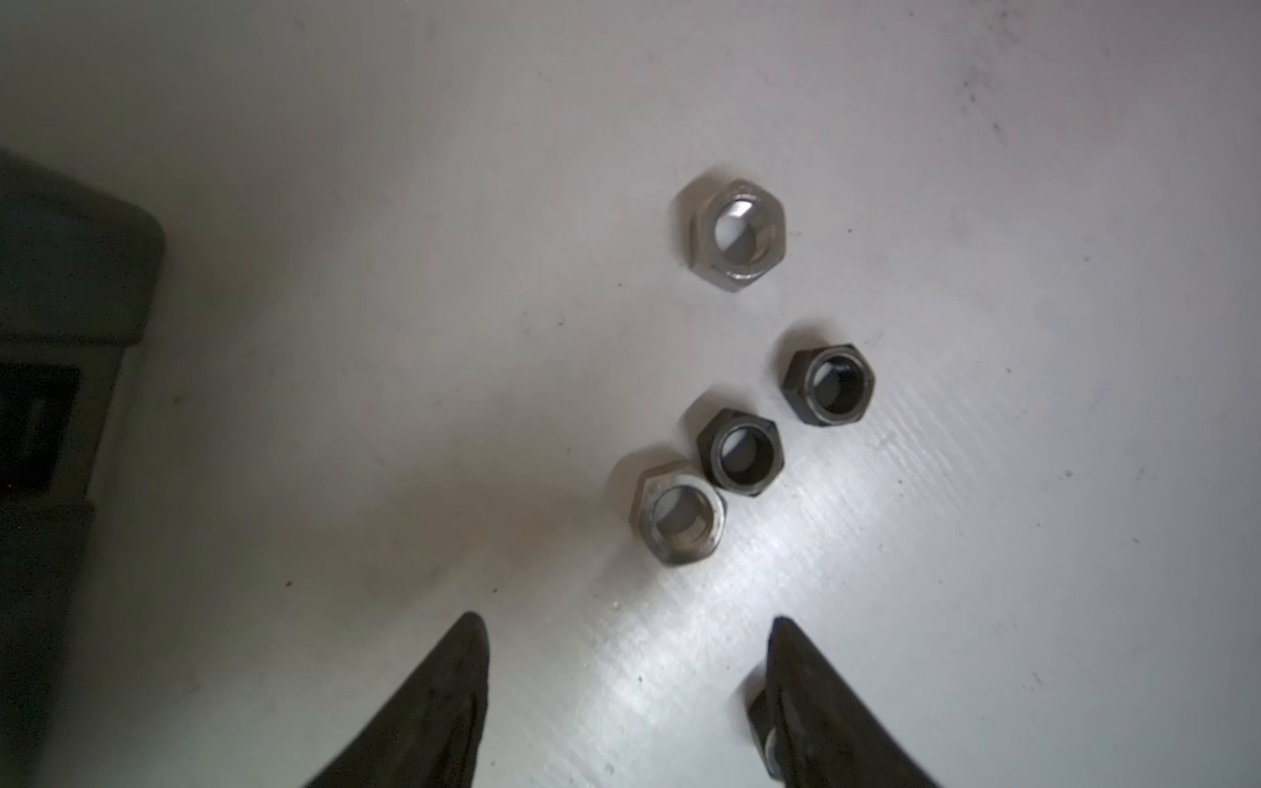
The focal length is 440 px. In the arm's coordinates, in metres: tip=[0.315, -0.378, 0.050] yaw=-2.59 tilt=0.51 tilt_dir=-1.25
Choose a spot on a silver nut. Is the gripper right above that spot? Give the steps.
Silver nut: at (678, 514)
Where the gripper would land: (617, 585)
Error right in the image ≈ 0.017 m
Error up in the image ≈ 0.019 m
Image right, in the arm's axes = (cos(yaw), sin(yaw)) = (cos(-2.59), sin(-2.59)) = (-0.852, -0.524)
Image up, in the arm's axes = (-sin(yaw), cos(yaw)) = (0.524, -0.852)
Move = error right × image right + error up × image up = 0.017 × (-0.852, -0.524) + 0.019 × (0.524, -0.852) = (-0.005, -0.025) m
Target = tip + move = (0.315, -0.378) + (-0.005, -0.025) = (0.310, -0.403) m
Distance to move = √((-0.005)² + (-0.025)²) = 0.025 m
Lined up (within 0.02 m)? 0.025 ≥ 0.02, so no
